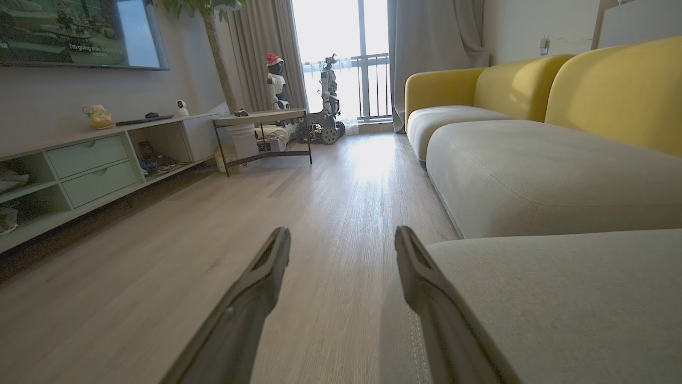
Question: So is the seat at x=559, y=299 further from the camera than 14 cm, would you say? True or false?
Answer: true

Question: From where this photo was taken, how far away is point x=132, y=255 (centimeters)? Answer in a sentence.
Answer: The depth of point x=132, y=255 is 115.0 cm.

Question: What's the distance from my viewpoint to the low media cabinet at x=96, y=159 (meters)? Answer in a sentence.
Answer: The camera sees the low media cabinet at x=96, y=159 at a depth of 1.383 m.

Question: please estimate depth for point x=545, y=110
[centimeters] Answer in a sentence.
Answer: The distance from the camera to point x=545, y=110 is 141.1 cm.

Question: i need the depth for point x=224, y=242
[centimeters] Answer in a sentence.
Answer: From where the picture was taken, point x=224, y=242 is about 116.2 cm away.

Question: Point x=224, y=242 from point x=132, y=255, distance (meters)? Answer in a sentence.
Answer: The direct distance between point x=224, y=242 and point x=132, y=255 works out to 0.408 m.

